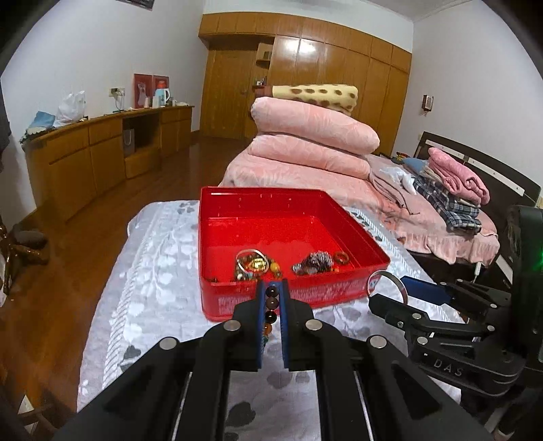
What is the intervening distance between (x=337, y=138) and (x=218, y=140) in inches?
113.80

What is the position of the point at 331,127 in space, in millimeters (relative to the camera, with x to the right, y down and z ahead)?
(277, -487, 861)

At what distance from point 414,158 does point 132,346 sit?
8.108ft

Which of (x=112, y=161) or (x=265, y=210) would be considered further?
(x=112, y=161)

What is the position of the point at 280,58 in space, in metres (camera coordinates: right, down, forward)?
(0.140, -2.658, 2.400)

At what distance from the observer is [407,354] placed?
19.4cm

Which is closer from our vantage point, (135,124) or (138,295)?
(138,295)

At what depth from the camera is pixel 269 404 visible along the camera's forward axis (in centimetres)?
14.6

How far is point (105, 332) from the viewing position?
16.1cm

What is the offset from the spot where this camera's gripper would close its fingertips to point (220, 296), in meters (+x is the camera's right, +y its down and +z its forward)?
(-0.049, 0.028, 0.060)

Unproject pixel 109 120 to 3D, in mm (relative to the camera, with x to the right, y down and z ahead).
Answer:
(-1229, -836, 1050)

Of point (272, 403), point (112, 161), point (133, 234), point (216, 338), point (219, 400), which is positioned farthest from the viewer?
point (112, 161)

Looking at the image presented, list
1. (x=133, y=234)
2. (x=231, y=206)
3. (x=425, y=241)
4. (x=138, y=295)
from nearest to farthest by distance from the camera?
(x=138, y=295), (x=133, y=234), (x=231, y=206), (x=425, y=241)

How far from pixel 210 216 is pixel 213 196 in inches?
1.71

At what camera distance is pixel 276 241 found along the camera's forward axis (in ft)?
1.21

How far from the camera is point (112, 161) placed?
4.059 ft

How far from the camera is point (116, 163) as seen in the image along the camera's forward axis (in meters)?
1.28

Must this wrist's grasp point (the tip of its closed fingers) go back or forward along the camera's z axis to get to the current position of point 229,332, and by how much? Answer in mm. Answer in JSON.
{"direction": "back", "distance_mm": 61}

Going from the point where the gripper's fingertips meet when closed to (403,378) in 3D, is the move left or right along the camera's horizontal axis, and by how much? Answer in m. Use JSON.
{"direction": "right", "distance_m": 0.042}

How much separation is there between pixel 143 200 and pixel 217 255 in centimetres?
135.5

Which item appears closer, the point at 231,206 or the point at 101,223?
the point at 231,206

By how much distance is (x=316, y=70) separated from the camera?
2.45m

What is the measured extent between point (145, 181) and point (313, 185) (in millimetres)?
1522

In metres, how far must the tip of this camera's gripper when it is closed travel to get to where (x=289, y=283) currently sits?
0.08

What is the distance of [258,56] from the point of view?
99.84 inches

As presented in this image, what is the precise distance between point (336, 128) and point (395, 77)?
10.022 feet

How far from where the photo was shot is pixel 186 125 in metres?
2.32
